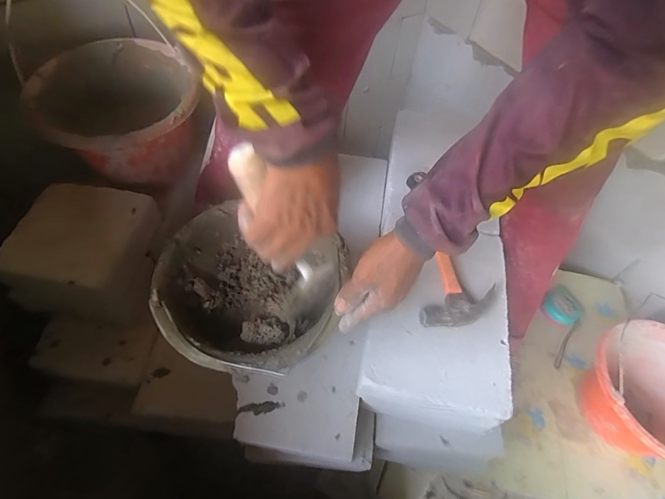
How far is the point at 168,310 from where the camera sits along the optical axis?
1.536 feet

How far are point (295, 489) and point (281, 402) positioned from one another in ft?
3.307

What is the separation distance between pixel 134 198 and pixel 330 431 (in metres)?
0.514

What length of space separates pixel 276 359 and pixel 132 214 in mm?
403

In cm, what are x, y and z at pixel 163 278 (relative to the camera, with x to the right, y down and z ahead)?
(-22.2, 3.8, 50.0)

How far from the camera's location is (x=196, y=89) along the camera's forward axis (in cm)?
67.2

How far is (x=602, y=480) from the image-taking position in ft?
2.452

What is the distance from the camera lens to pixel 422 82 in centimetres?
140.0

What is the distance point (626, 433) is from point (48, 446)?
3.441 feet

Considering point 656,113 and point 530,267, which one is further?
point 530,267

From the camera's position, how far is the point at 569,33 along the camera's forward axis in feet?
0.931

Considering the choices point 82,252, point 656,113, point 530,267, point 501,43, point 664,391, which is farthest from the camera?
point 501,43

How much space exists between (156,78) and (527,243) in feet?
2.497

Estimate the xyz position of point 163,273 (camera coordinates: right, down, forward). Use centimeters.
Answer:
(-22.3, 3.2, 50.1)

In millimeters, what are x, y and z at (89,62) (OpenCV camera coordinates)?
(-459, -351, 712)

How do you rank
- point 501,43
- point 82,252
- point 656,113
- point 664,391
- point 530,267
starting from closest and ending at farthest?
point 656,113 < point 82,252 < point 530,267 < point 664,391 < point 501,43

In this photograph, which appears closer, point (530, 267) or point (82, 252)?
point (82, 252)

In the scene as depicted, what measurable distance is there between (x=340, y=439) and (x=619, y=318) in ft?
2.666

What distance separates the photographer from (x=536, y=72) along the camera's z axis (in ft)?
1.000

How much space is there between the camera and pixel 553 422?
2.669 ft

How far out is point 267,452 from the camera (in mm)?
603

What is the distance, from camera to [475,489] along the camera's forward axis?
1350mm

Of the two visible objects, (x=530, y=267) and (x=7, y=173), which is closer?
(x=530, y=267)
